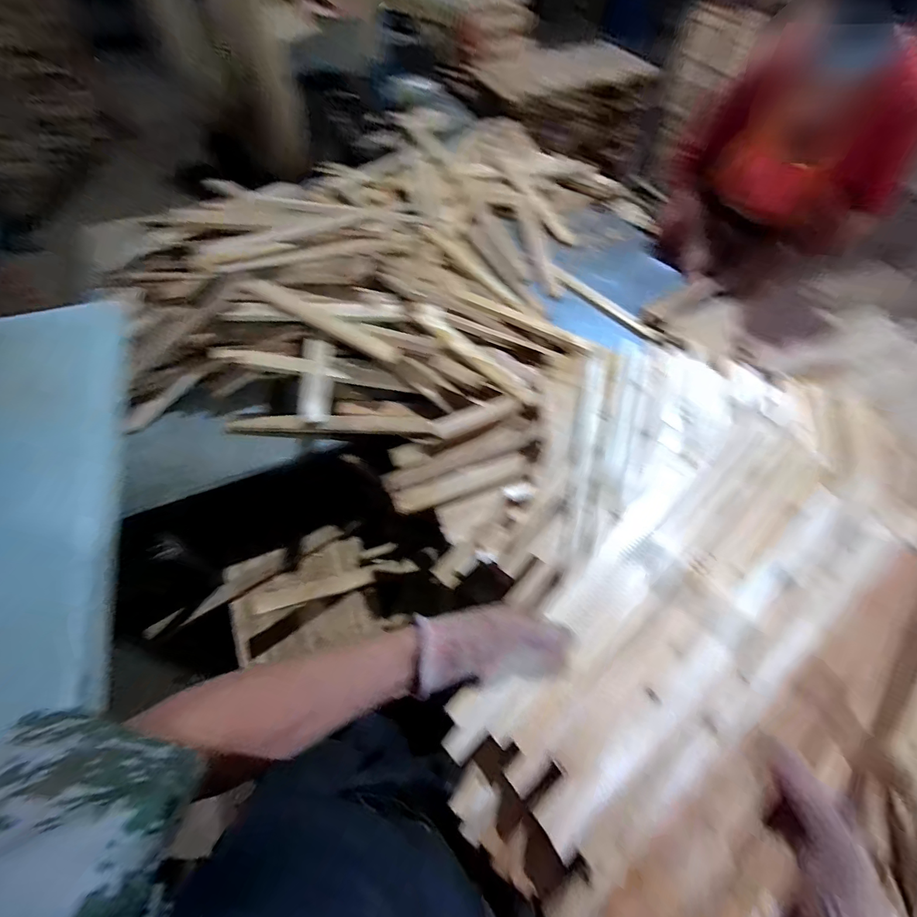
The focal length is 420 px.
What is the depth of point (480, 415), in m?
0.886
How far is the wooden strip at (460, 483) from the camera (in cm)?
81.6
